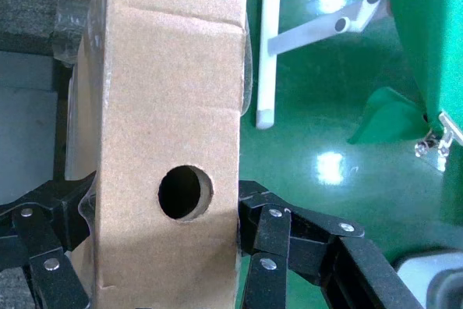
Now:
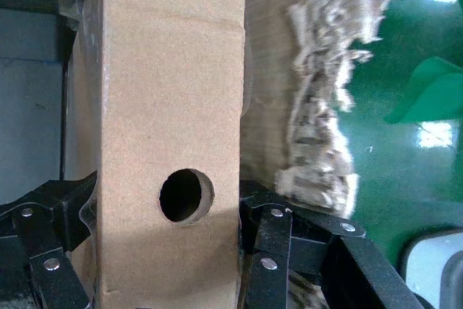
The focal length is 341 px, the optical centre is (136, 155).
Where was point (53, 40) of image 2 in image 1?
[50, 75]
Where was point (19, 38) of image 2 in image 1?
[26, 73]
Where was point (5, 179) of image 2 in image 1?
[11, 177]
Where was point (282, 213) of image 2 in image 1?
on the gripper
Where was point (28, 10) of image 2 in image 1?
[33, 53]
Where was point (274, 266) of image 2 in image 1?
on the gripper
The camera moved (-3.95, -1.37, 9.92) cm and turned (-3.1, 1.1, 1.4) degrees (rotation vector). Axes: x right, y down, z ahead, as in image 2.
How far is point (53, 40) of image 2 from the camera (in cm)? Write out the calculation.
Match in image 1: (50, 75)
Lens distortion: small
Without the rotation = (50, 75) rotated by (3.1, -1.1, -1.4) degrees = (40, 57)
Disparity in y = 57 - 40 = 17 px
Pixels from centre = 57 - 155 = -98 px
Depth = (focal length * move down - pixels from centre * move ahead) / disparity = (341 * (-1.37) - (-98) * 9.92) / 17 = (-467.17 - (-972.16)) / 17 = 504.99 / 17 = 29.7 cm
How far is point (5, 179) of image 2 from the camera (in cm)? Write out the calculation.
Match in image 1: (11, 177)
Lens distortion: small
Without the rotation = (11, 177) rotated by (3.1, -1.1, -1.4) degrees = (4, 162)
Disparity in y = 162 - 179 = -17 px
Pixels from centre = 162 - 155 = 7 px
Depth = (focal length * move down - pixels from centre * move ahead) / disparity = (341 * (-1.37) - 7 * 9.92) / (-17) = (-467.17 - 69.44) / (-17) = -536.61 / (-17) = 31.6 cm
